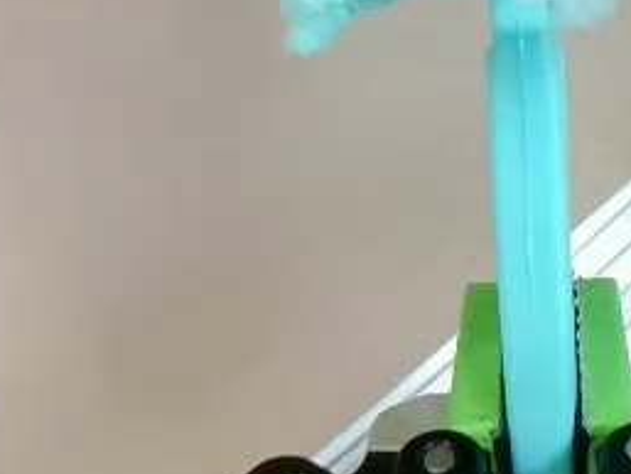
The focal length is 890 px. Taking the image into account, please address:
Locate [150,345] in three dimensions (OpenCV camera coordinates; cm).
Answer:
(-10.6, 7.0, 56.5)

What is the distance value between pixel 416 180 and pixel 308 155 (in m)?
0.07

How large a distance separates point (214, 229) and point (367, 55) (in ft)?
0.47

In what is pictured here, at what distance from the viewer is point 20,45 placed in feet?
1.70

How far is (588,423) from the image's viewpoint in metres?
0.12

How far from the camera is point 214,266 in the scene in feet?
1.84

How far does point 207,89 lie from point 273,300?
0.14 meters

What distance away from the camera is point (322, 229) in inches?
22.28

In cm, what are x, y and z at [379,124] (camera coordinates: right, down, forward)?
(4.0, -7.1, 55.8)

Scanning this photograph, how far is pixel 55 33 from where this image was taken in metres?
0.52

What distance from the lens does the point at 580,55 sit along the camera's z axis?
567 millimetres

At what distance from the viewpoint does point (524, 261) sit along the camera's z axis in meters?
0.12

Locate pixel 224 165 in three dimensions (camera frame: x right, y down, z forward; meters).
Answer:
(-0.057, -0.043, 0.550)

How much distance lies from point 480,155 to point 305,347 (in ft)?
0.55

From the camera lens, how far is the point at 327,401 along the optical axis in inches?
23.13

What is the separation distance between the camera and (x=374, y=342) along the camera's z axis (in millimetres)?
584
